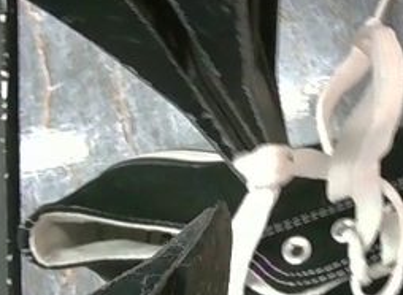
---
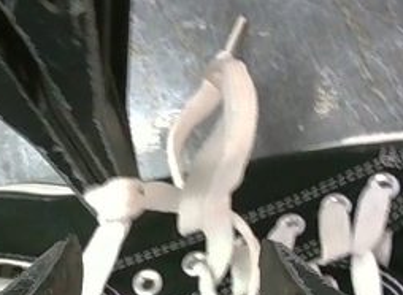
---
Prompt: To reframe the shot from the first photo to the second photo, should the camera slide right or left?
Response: right

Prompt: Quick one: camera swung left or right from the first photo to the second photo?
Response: right

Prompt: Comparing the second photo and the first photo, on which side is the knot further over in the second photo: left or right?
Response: left

